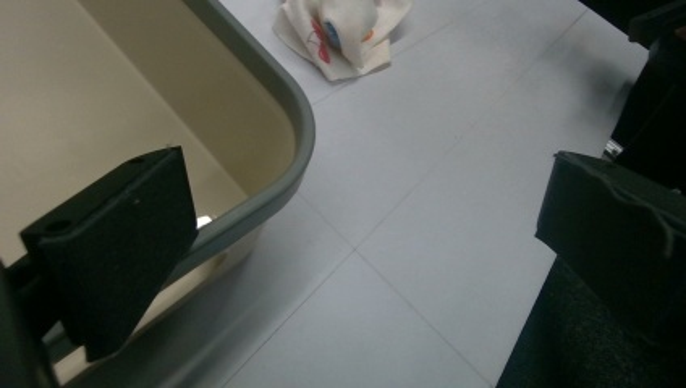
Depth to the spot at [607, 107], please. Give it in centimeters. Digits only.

38.7

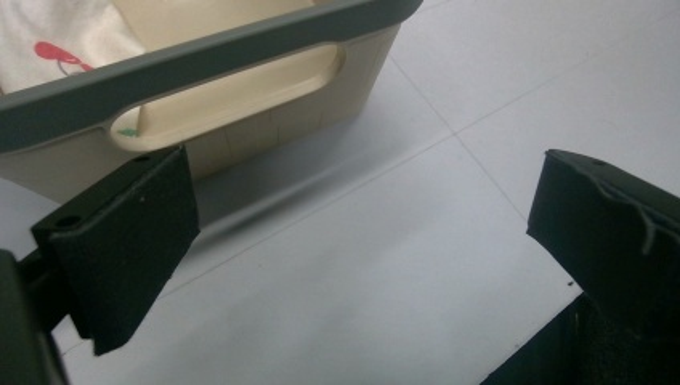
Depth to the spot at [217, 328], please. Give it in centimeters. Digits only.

15.0

